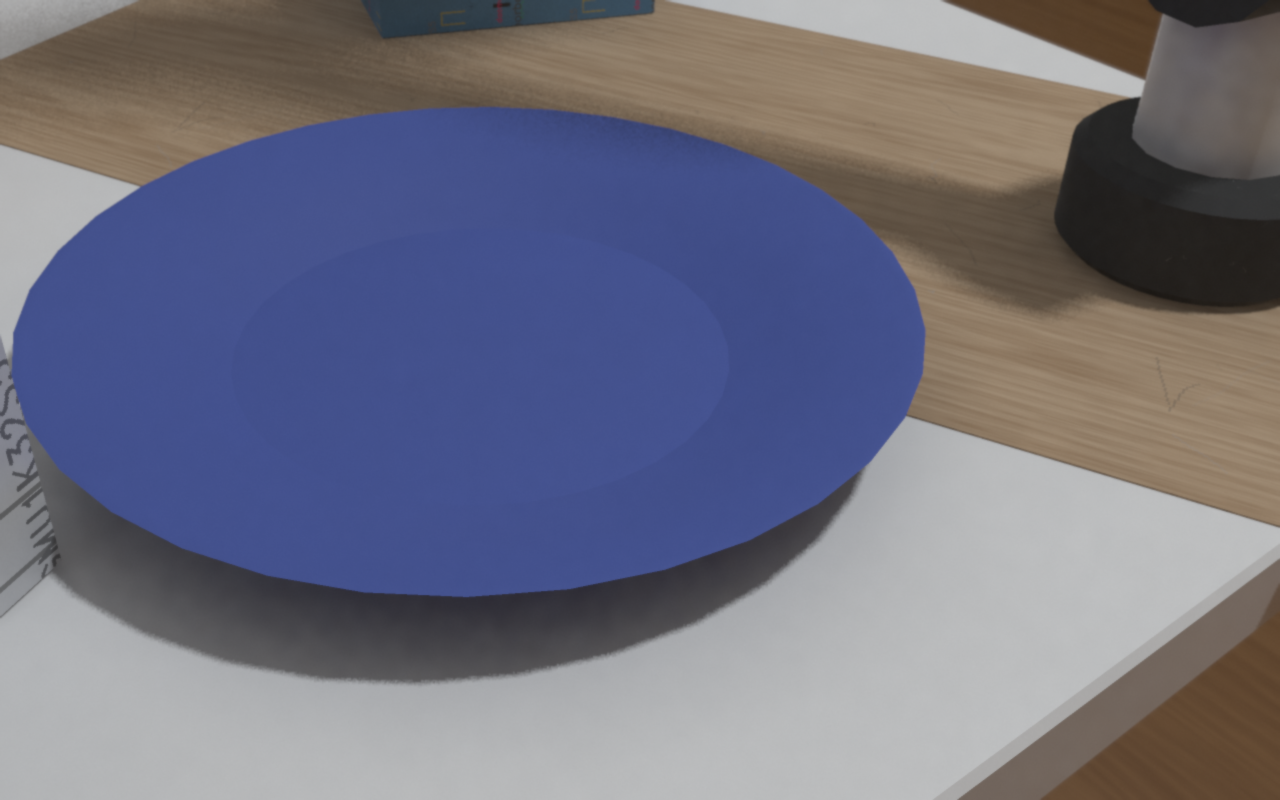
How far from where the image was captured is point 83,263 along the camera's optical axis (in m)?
0.37

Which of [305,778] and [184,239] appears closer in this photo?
[305,778]

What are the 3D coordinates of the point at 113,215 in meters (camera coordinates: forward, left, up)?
(0.385, 0.145, 0.051)

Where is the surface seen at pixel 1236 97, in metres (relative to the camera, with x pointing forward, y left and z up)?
(0.387, -0.165, 0.084)

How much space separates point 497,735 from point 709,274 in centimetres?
17.2

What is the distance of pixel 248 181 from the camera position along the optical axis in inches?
16.29

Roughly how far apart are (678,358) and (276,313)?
110 mm

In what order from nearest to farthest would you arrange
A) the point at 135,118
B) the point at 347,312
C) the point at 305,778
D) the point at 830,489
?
the point at 305,778
the point at 830,489
the point at 347,312
the point at 135,118

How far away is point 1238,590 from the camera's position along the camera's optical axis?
1.037ft

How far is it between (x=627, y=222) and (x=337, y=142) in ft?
0.31

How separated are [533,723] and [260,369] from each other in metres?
0.14

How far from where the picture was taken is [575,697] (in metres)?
0.28

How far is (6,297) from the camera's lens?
0.39 metres

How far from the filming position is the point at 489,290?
394 millimetres

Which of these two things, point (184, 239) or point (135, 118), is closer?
point (184, 239)

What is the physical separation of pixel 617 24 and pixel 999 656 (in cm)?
36.1

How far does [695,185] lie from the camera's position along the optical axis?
1.400ft

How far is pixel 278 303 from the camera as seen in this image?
1.261 ft

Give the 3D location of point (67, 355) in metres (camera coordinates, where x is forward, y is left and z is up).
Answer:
(0.335, 0.137, 0.011)

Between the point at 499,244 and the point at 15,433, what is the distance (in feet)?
0.55

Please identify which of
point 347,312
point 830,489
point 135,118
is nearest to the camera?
point 830,489

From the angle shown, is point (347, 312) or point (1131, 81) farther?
point (1131, 81)

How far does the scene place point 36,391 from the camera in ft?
1.04
